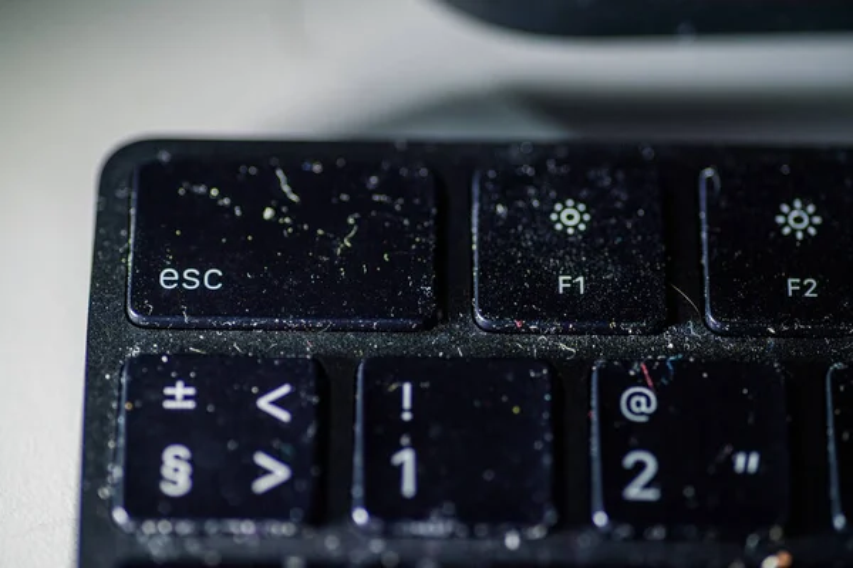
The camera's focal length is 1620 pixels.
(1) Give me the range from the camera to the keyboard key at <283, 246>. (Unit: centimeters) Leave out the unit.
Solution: 13
